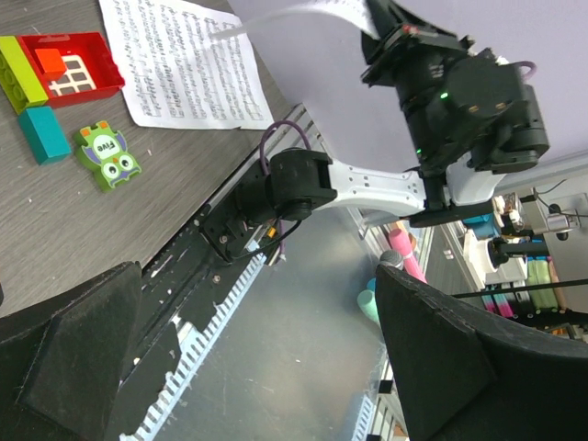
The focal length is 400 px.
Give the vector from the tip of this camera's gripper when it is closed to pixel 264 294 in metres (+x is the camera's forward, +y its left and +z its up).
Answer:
(0.443, 0.032, -0.092)

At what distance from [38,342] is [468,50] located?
47.8 cm

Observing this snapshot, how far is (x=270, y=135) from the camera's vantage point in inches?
27.76

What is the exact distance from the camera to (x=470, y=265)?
4.425 ft

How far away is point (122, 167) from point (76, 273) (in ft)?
0.41

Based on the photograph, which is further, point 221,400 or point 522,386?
point 221,400

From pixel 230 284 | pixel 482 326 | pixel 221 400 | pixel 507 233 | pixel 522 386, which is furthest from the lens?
pixel 507 233

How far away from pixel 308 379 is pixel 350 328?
0.17m

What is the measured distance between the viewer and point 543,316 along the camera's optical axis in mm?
4181

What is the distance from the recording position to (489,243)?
1.37 meters

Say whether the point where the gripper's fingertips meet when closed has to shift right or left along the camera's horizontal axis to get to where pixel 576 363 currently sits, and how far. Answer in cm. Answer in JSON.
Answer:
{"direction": "right", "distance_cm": 5.3}

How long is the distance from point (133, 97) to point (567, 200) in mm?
908

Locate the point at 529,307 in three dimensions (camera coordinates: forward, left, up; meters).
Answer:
(4.226, -2.405, -0.891)

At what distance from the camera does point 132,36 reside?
0.51 metres

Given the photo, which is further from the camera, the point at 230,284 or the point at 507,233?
the point at 507,233

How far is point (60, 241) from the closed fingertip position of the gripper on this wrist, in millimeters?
314

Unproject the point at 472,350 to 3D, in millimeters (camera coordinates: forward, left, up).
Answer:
(83, -36, -27)

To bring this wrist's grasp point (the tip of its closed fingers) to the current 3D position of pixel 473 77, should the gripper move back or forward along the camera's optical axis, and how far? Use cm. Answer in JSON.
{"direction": "forward", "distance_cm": 19.2}

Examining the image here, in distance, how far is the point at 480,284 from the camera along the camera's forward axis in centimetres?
135.4

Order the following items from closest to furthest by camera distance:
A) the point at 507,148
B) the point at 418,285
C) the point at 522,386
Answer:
the point at 522,386 < the point at 418,285 < the point at 507,148

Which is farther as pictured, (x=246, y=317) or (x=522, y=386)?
(x=246, y=317)

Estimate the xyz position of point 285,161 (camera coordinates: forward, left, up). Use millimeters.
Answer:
(503, 12, 75)

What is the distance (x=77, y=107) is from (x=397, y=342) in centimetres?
43.3

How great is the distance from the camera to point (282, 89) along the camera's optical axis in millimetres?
816

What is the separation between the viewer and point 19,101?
364 mm

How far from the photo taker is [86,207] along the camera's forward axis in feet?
1.33

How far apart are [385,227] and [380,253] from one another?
0.233 feet
